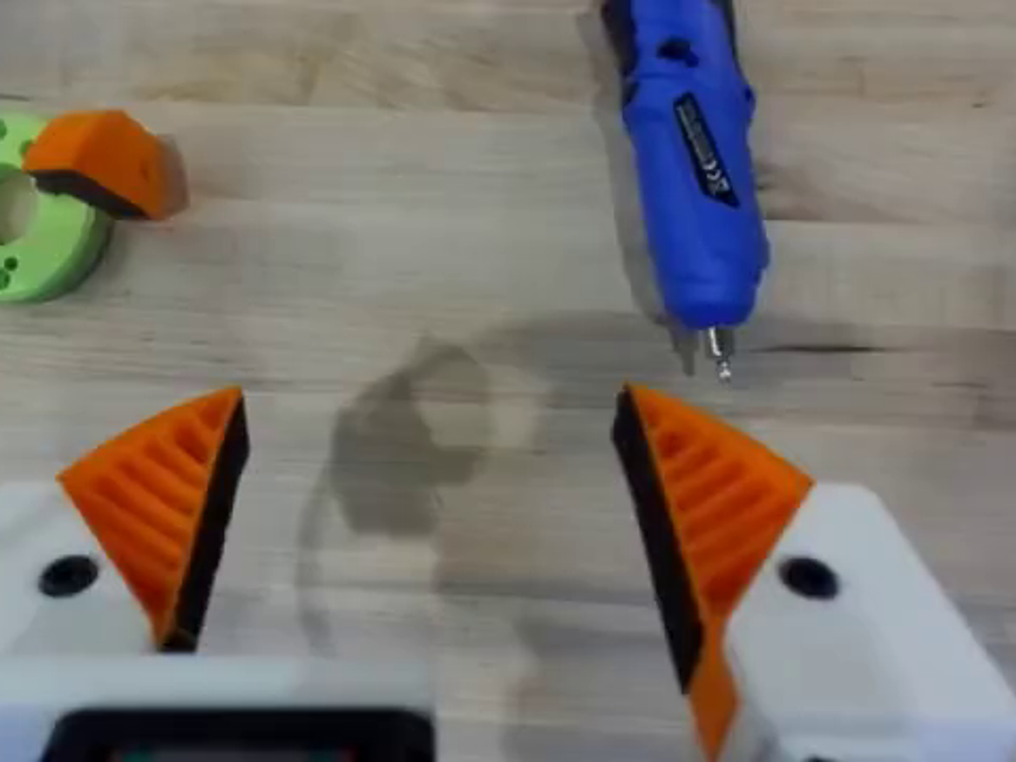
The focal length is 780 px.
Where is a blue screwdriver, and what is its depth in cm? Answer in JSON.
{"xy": [672, 34], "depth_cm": 32.2}
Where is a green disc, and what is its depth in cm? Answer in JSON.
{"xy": [26, 267], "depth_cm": 35.3}
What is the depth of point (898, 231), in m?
0.35
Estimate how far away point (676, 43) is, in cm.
32.2
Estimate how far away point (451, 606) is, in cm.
35.9
